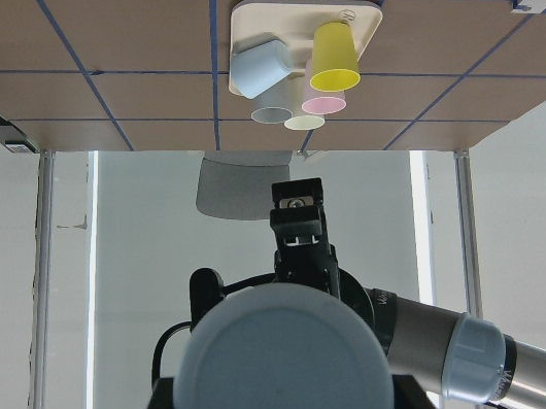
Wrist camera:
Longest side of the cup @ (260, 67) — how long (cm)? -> 10.3
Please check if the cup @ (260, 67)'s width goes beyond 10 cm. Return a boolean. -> false
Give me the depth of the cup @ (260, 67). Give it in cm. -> 77.2
